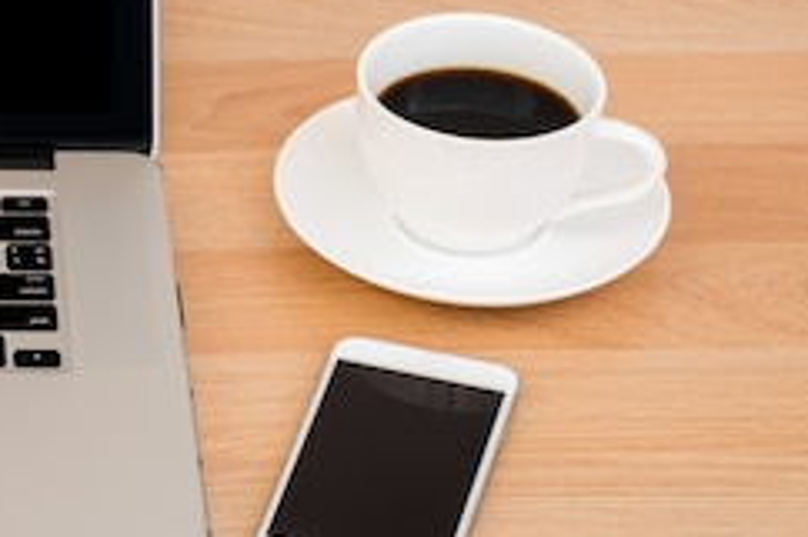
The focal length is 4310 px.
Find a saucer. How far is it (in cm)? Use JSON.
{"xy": [442, 275], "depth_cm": 156.7}
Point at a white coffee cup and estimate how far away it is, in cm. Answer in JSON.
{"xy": [492, 131], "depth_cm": 156.8}
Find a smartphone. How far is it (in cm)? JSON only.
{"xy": [385, 475], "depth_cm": 150.0}
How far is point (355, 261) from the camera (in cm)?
157.3
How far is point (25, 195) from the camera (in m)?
1.579
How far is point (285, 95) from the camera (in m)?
1.680
